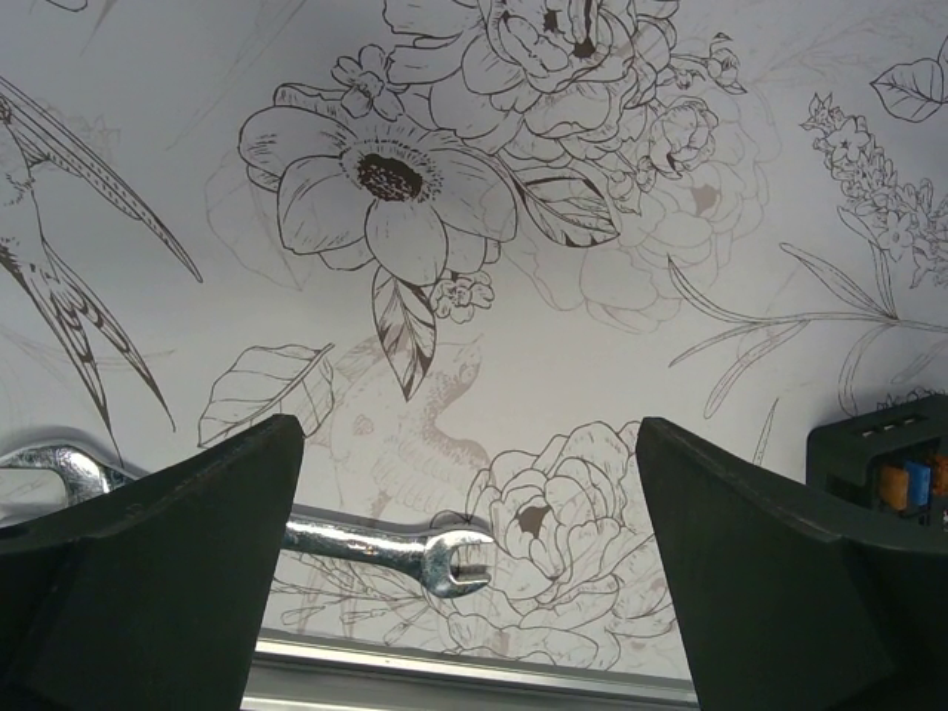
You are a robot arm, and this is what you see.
How far are the fingers' ends from the black fuse box at pixel 853,452?
(A) 9.6 centimetres
(B) 21.2 centimetres
(C) 14.2 centimetres
(D) 6.5 centimetres
(B)
